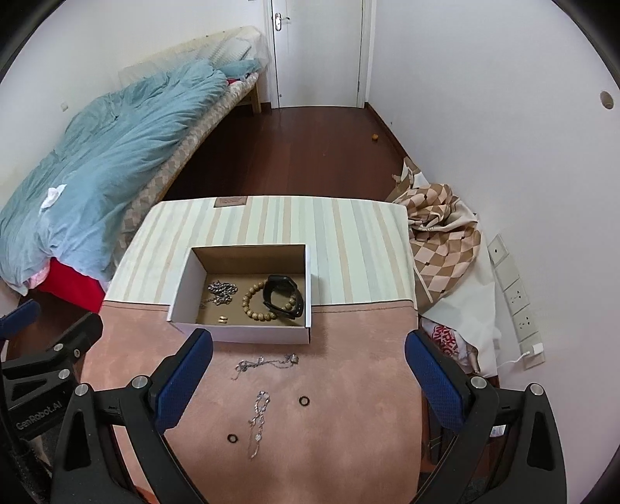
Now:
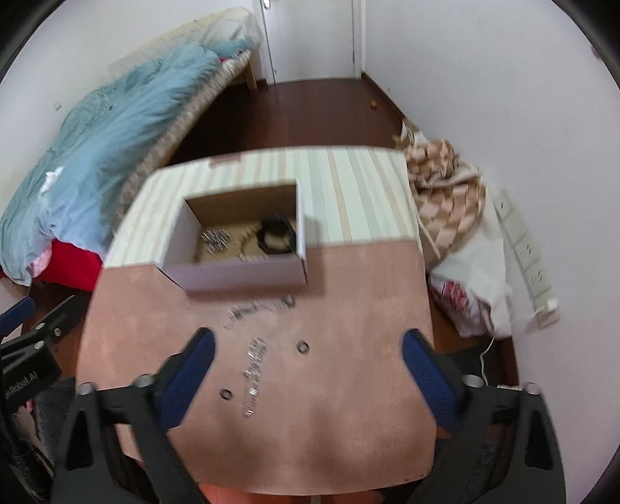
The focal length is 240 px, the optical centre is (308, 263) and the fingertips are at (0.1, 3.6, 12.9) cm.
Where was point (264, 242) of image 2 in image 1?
[270, 300]
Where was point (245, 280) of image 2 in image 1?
[252, 339]
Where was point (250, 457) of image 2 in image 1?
[253, 493]
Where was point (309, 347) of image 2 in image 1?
[310, 401]
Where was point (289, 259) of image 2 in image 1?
[296, 326]
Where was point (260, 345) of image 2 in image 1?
[265, 397]
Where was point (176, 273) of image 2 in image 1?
[183, 326]
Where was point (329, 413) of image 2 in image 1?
[326, 459]
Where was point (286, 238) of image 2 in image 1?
[292, 300]
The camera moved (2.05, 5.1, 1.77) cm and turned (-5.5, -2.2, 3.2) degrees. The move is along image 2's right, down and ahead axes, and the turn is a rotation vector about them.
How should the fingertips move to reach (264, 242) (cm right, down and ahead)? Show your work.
In image 1: (270, 300)
Lens distortion: small
Without the rotation = (270, 300) rotated by (5.5, 2.2, -3.2) degrees = (281, 278)
Parallax in y = 278 - 242 = 36 px
Pixels from centre = 278 - 263 = 15 px
Depth = (focal length * move down - pixels from centre * move ahead) / parallax = (240 * 5.1 - 15 * 1.77) / 36 = (1224 - 26.55) / 36 = 1197.45 / 36 = 33.3 cm
Right of the camera = (x - centre x) * depth / focal length = (264 - 308) * 33.3 / 240 = -6.1 cm
Down from the camera = (y - centre y) * depth / focal length = (242 - 263) * 33.3 / 240 = -2.9 cm
From the fingertips = (right, down, depth) - fingertips = (-6.1, -2.9, 33.3) - (0.1, 3.6, 12.9) = (-6.2, -6.5, 20.4) cm
Is that point where the fingertips would close? no
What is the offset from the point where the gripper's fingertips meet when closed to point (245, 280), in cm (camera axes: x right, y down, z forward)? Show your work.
In image 1: (252, 339)
Lens distortion: too large to triangulate
Estimated depth ~ 28.6 cm
Right of the camera = (x - centre x) * depth / focal length = (245 - 308) * 28.6 / 240 = -7.5 cm
Down from the camera = (y - centre y) * depth / focal length = (280 - 263) * 28.6 / 240 = 2.0 cm
From the fingertips = (right, down, depth) - fingertips = (-7.5, 2.0, 28.6) - (0.1, 3.6, 12.9) = (-7.6, -1.6, 15.7) cm
Is that point where the fingertips would close? no
